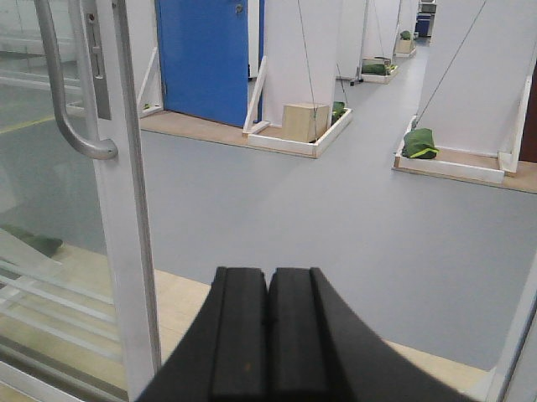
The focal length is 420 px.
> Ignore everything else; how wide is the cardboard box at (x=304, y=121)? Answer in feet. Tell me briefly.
The cardboard box at (x=304, y=121): about 0.8 feet.
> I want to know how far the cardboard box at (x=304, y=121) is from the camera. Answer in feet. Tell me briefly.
Roughly 9.1 feet from the viewpoint.
